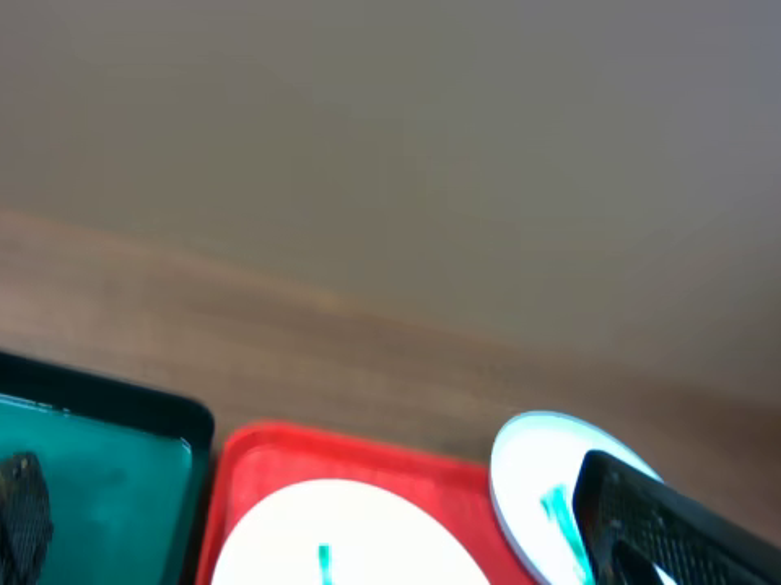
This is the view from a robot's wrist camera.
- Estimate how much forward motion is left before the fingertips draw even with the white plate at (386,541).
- I'd say 181mm.
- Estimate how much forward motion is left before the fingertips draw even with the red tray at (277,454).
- I'd say 241mm.
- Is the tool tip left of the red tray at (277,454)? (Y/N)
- N
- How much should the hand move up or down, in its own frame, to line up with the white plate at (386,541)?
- Move 244mm down.
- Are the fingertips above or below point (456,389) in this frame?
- In the frame, the fingertips are below point (456,389).
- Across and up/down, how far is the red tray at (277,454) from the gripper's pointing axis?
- The gripper should go 28mm left and 219mm down.
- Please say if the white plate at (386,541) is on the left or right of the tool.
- The white plate at (386,541)? right.
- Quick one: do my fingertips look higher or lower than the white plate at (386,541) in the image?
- In the image, the fingertips appear higher than the white plate at (386,541).
